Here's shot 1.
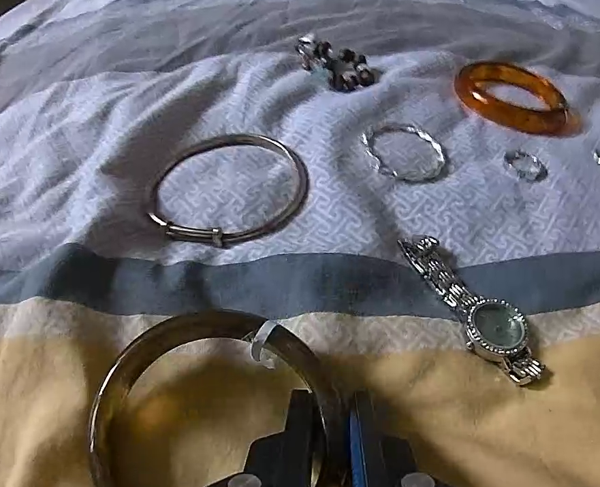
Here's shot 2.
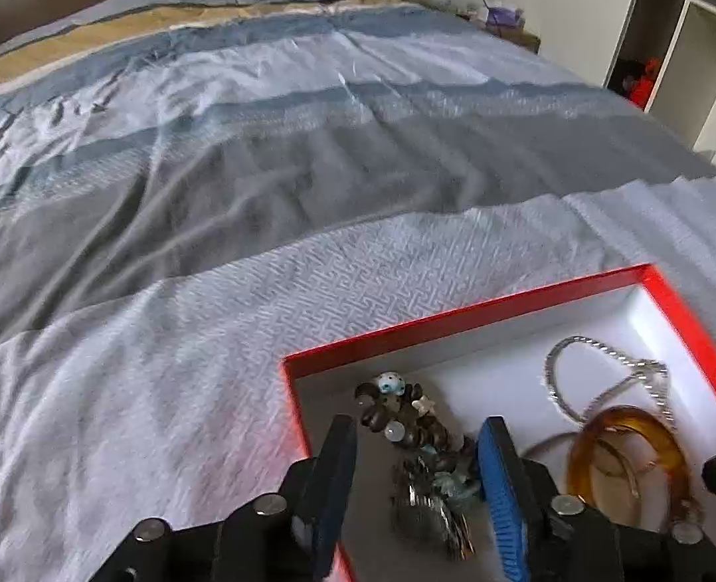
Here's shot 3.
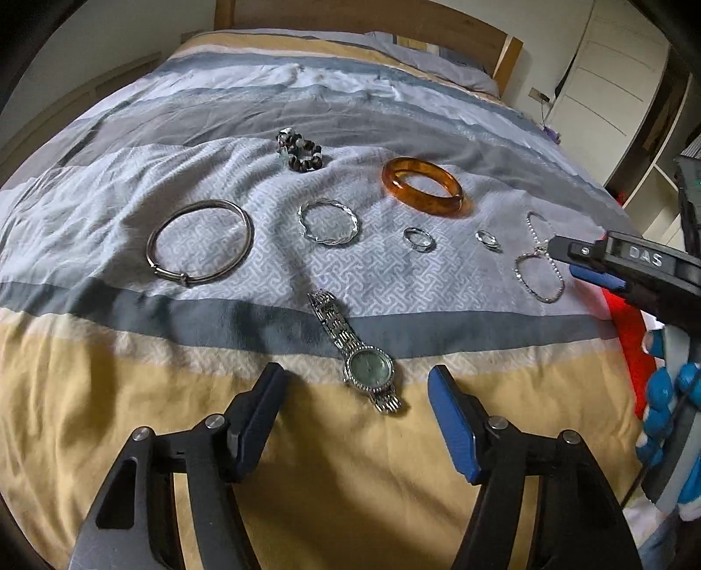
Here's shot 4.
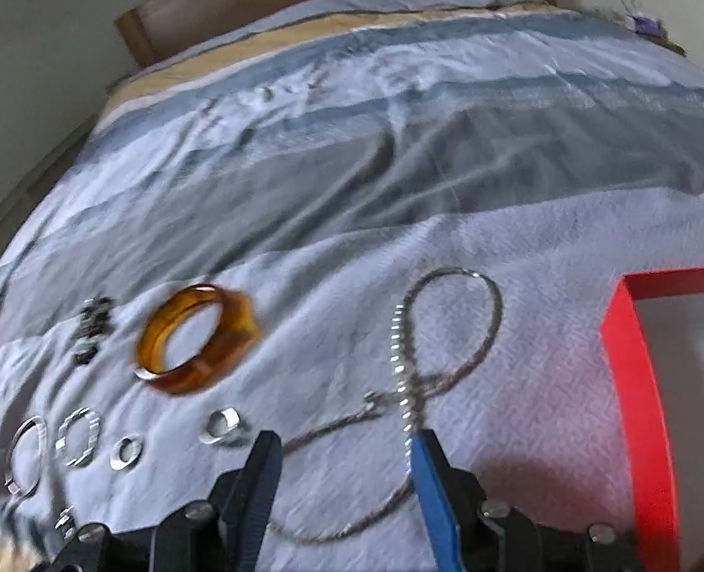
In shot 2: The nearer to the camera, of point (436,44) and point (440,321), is point (440,321).
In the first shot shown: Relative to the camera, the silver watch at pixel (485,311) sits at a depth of 13.1 centimeters.
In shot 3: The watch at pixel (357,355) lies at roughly 12.0 centimeters from the camera.
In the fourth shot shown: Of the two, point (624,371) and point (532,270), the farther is point (532,270).
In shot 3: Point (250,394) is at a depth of 8.5 centimeters.
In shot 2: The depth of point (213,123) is 36.6 centimeters.
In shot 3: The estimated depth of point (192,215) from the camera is 14.7 centimeters.
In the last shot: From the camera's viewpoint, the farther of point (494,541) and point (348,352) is point (348,352).
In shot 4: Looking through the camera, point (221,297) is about 21.2 centimeters away.
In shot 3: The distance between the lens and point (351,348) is 12.2 centimeters.
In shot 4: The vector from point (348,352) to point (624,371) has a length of 12.2 centimeters.
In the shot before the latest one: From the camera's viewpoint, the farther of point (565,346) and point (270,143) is point (270,143).
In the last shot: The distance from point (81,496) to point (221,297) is 15.3 centimeters.
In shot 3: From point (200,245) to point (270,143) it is 13.4 centimeters.
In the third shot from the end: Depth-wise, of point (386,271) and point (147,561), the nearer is point (147,561).
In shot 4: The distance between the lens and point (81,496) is 15.0 centimeters.
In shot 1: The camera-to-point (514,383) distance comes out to 11.3 centimeters.
